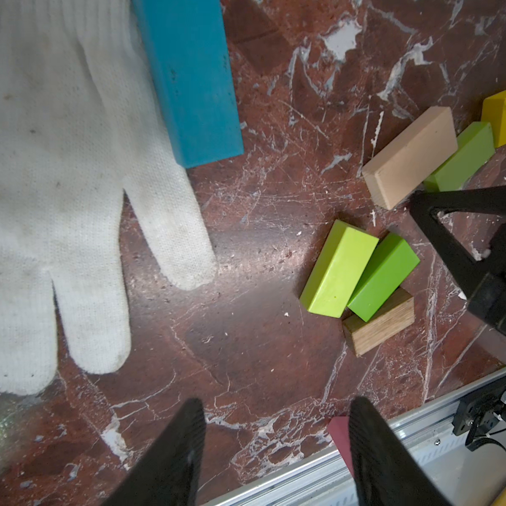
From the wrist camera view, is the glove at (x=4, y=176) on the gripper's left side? Yes
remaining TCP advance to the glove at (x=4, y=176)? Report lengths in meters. Something like 0.051 meters.
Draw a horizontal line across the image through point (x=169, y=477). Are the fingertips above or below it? In the image, the fingertips are above point (x=169, y=477).
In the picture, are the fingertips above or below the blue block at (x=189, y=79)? In the picture, the fingertips are below the blue block at (x=189, y=79).
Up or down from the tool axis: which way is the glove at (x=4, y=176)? It's up in the gripper's frame.
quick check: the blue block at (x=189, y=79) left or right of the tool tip Left!
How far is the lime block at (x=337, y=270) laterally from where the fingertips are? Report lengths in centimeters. Looks like 4.0 centimeters to the right.
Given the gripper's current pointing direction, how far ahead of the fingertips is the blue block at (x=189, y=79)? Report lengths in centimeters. 6.7 centimeters forward.
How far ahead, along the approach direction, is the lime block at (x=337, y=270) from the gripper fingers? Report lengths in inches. Roughly 3.9 inches ahead of the tips.
